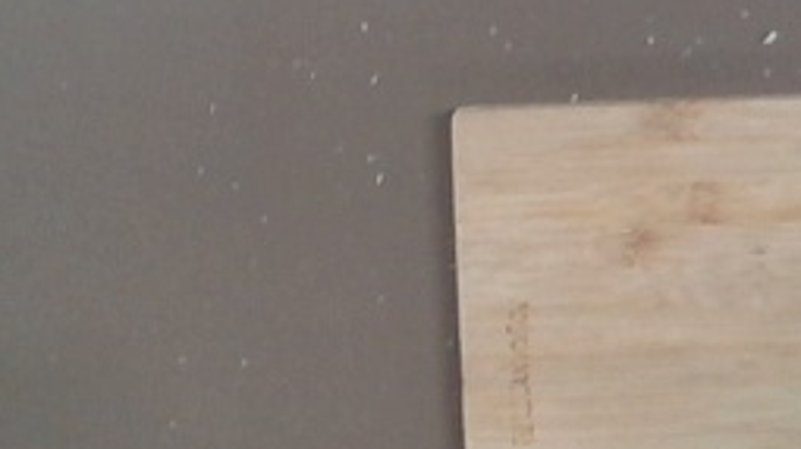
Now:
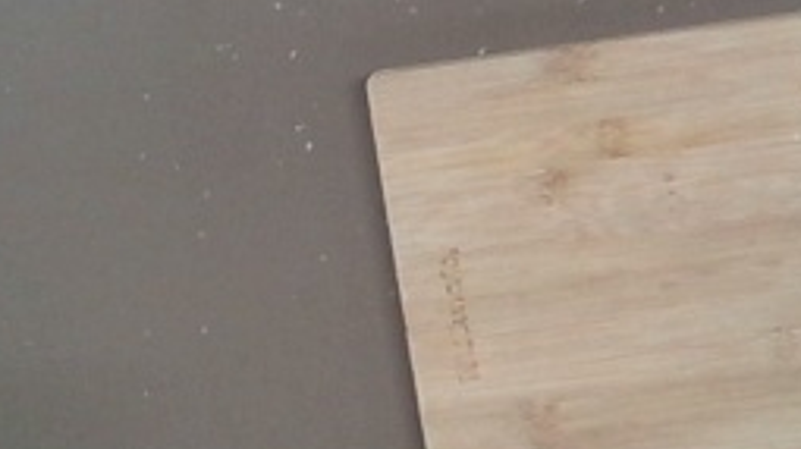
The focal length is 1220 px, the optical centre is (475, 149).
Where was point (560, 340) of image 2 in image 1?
[624, 411]
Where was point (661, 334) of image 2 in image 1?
[731, 414]
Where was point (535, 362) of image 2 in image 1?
[595, 431]
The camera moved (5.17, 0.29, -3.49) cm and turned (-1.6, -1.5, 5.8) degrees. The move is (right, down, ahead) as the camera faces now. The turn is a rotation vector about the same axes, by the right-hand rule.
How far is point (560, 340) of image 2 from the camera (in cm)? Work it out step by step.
In image 1: (624, 411)
Lens distortion: small
With the camera's turn undone = (624, 411) rotated by (1.6, 1.5, -5.8) degrees = (680, 359)
Parallax in x = 680 - 560 = 120 px
Pixels from centre = 680 - 475 = 205 px
Depth = (focal length · move right - pixels from centre · move ahead) / parallax = (1220 · 5.17 - 205 · (-3.49)) / 120 = (6307.4 - (-715.45)) / 120 = 7022.85 / 120 = 58.5 cm
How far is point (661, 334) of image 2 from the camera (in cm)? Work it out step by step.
In image 1: (731, 414)
Lens distortion: small
With the camera's turn undone = (731, 414) rotated by (1.6, 1.5, -5.8) degrees = (787, 351)
Parallax in x = 787 - 661 = 126 px
Pixels from centre = 787 - 475 = 312 px
Depth = (focal length · move right - pixels from centre · move ahead) / parallax = (1220 · 5.17 - 312 · (-3.49)) / 126 = (6307.4 - (-1088.88)) / 126 = 7396.28 / 126 = 58.7 cm
